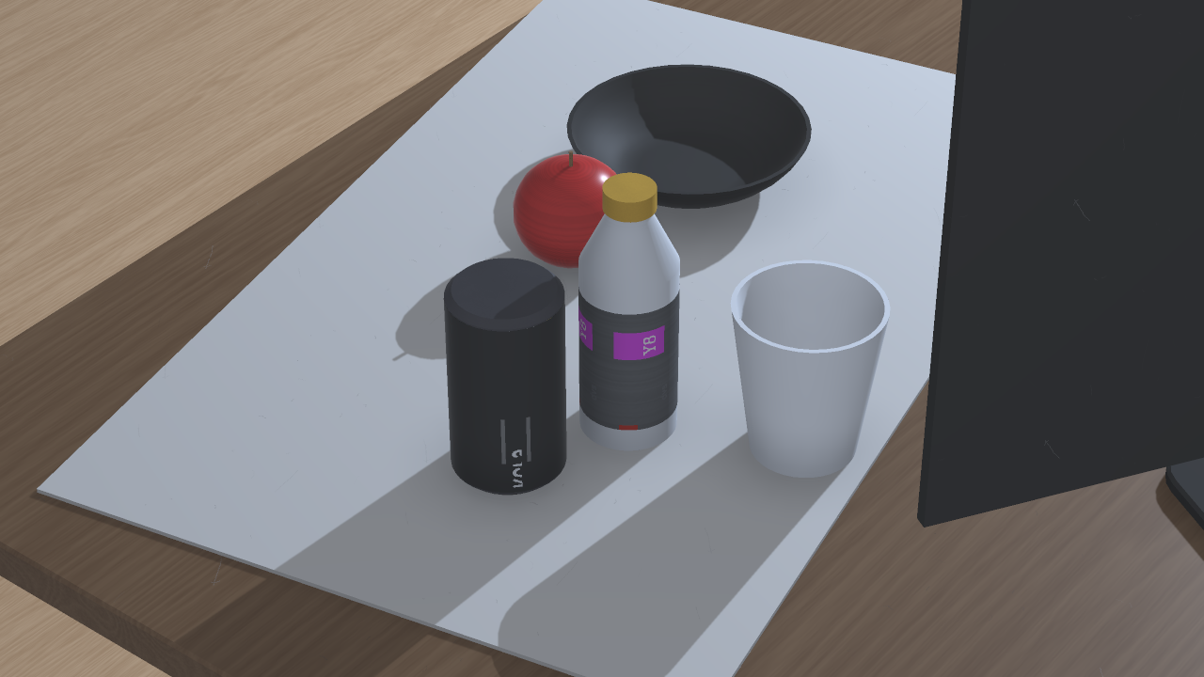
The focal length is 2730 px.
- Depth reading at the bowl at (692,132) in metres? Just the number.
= 1.84
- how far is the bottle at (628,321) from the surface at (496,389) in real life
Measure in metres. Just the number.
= 0.09
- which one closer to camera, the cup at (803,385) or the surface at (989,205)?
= surface at (989,205)
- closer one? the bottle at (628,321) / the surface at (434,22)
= bottle at (628,321)
